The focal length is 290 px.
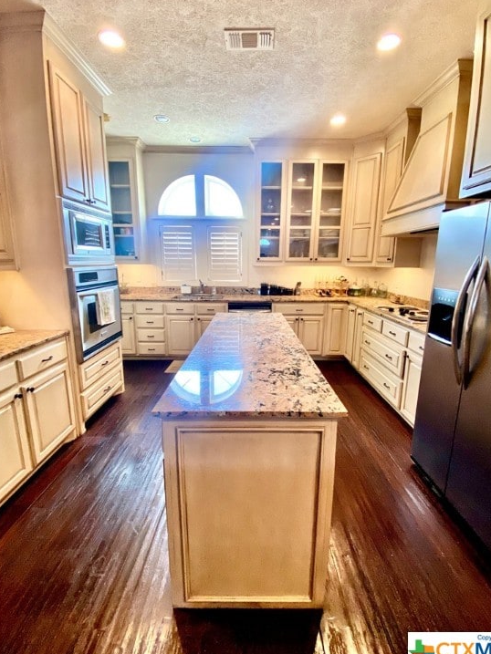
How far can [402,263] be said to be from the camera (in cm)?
330

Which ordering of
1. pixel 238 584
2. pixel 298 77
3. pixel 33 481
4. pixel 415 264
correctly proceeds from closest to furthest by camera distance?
pixel 238 584, pixel 33 481, pixel 298 77, pixel 415 264

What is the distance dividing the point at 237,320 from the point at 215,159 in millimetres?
2978

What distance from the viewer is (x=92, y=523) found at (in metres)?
1.65

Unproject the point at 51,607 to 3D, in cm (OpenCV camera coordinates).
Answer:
(-81, 118, 126)

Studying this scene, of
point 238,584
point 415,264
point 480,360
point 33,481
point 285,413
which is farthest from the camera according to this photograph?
point 415,264

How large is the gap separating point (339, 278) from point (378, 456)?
110 inches

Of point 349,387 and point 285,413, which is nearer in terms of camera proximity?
point 285,413

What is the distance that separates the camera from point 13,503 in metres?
1.77

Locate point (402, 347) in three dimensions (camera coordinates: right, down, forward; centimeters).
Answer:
(140, 17, 255)

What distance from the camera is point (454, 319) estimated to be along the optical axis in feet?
5.08

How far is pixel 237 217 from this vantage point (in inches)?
167

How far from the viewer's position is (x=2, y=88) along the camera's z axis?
1.85 meters

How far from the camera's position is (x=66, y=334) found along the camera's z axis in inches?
86.0

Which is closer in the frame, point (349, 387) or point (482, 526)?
point (482, 526)

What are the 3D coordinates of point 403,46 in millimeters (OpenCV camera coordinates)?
(1112, -1968, 1920)

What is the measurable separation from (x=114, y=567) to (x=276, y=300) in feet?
10.1

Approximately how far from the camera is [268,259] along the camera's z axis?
4.10 m

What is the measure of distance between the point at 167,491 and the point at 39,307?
1.82 meters

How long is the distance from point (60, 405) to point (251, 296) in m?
2.69

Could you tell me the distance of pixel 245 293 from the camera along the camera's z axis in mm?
4434

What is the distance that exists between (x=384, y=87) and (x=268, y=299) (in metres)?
2.46

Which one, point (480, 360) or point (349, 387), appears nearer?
point (480, 360)
